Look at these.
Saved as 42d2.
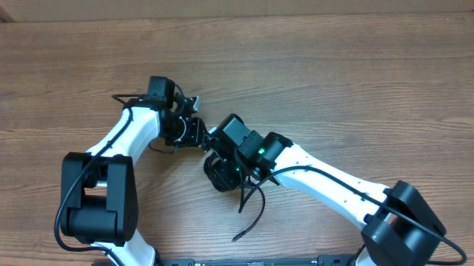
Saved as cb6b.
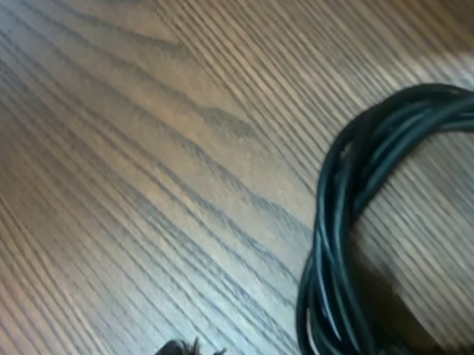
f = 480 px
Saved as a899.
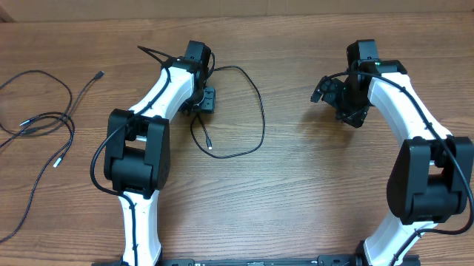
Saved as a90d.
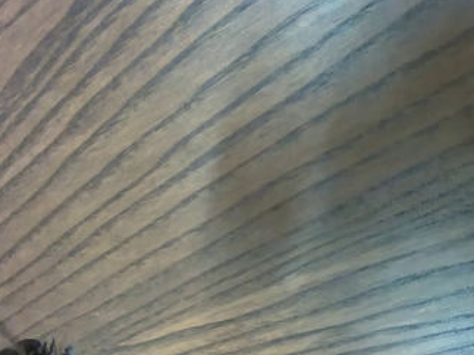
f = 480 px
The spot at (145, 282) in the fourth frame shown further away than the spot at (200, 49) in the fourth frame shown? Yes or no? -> Yes.
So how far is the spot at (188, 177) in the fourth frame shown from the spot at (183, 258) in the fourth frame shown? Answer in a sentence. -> The distance is about 3.3 cm.
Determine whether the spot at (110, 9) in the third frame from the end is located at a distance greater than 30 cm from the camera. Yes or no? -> No.
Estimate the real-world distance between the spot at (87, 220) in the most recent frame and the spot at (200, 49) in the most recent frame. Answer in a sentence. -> It comes to 8.3 cm.
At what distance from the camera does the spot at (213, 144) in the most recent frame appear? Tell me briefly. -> Approximately 15.9 cm.
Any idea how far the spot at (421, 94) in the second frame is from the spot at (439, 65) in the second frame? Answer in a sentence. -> It's about 1.3 cm.
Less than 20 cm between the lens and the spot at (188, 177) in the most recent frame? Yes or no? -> Yes.
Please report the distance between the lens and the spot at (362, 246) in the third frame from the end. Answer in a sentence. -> The spot at (362, 246) in the third frame from the end sits about 17.4 cm away.
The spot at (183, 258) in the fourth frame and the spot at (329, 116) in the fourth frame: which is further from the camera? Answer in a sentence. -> The more distant is the spot at (183, 258) in the fourth frame.
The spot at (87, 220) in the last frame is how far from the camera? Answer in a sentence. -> Its depth is about 19.0 cm.
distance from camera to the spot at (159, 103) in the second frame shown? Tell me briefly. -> 21.3 cm or so.
